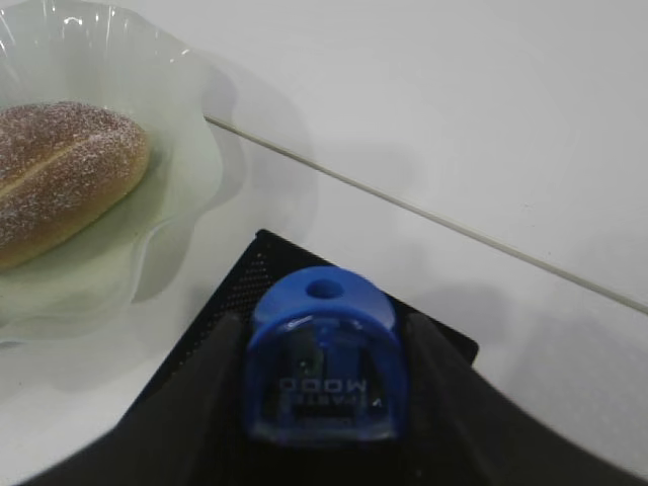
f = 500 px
From the lens, the spot at pixel (507,418) is about 2.9 in away.
From the lens, the spot at pixel (107,85) is about 12.1 in away.
From the lens, the spot at pixel (75,32) is about 11.7 in away.
From the lens, the spot at pixel (95,400) is about 9.2 in away.
From the lens, the spot at pixel (58,83) is about 12.2 in away.
